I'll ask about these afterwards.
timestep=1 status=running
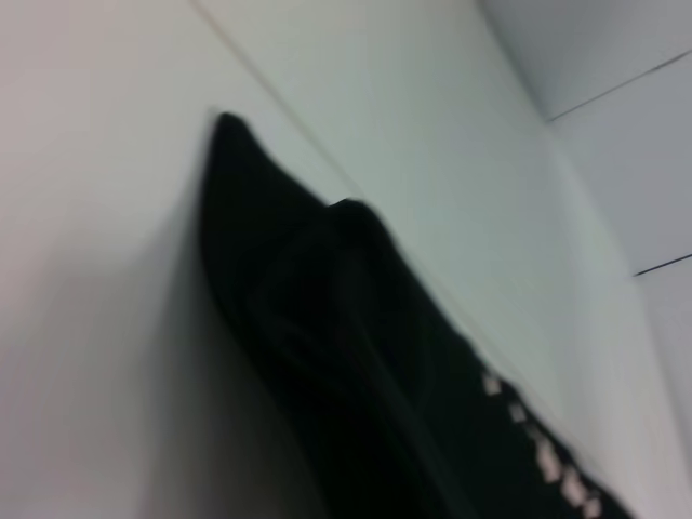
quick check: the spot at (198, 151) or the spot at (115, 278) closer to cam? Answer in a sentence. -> The spot at (115, 278) is closer.
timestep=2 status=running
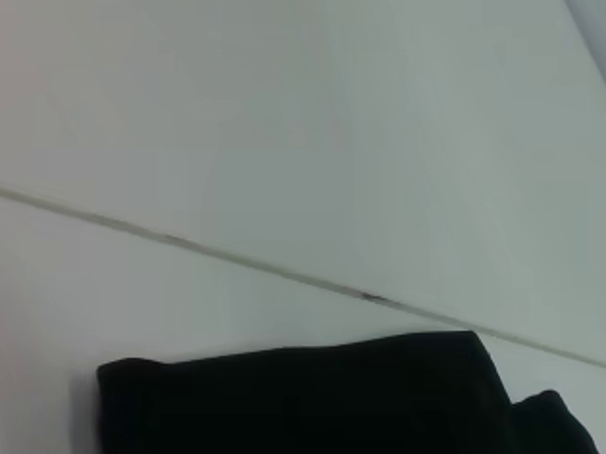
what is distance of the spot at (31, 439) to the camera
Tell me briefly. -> 320 millimeters, roughly.
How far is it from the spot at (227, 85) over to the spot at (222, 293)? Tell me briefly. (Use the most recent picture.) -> Straight line: 119 millimeters.
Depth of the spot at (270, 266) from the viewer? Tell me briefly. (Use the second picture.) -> About 452 millimeters.
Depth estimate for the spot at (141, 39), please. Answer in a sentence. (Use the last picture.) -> The depth is 472 millimeters.
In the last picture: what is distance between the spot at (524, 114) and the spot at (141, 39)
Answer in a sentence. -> It's about 376 millimeters.
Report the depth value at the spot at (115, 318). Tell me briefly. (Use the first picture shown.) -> Maybe 200 millimeters.
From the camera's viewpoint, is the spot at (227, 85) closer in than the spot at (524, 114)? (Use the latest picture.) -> yep
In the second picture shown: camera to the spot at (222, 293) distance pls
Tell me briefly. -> Estimated at 419 millimeters.
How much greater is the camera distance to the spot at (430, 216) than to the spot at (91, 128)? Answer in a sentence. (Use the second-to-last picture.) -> It's 233 millimeters farther away.
